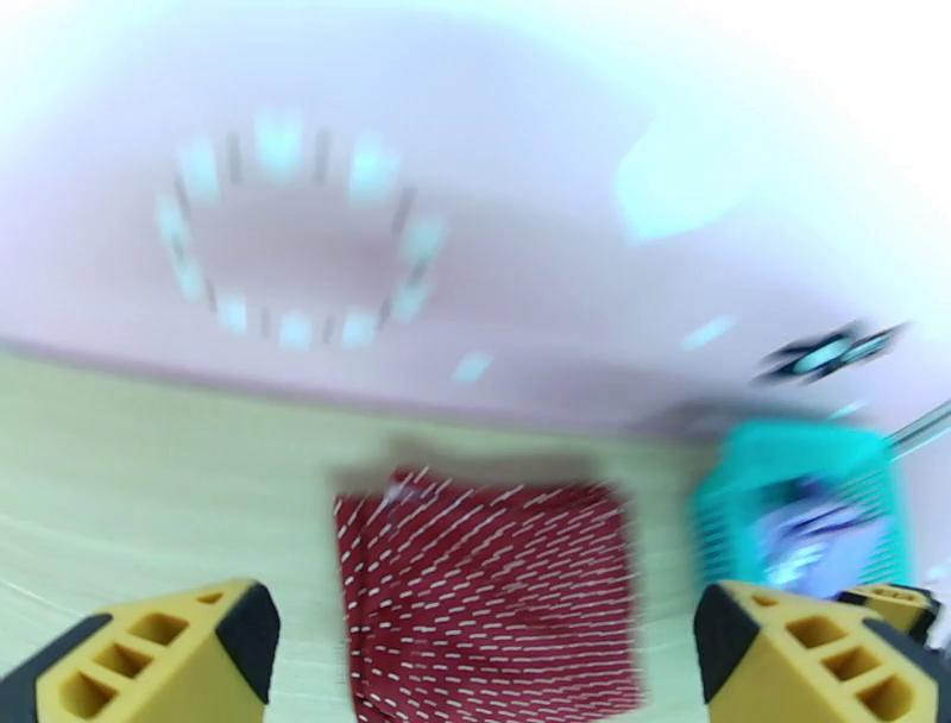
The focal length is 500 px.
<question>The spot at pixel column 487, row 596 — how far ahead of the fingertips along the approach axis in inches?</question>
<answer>Looks like 6.1 in.</answer>
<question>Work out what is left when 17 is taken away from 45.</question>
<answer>Taking 17 away from 45 leaves 28.</answer>
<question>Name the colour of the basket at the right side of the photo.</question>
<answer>The basket is turquoise.</answer>
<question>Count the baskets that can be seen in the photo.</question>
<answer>There is one basket.</answer>
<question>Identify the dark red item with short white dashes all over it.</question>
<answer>A folded patterned cloth</answer>
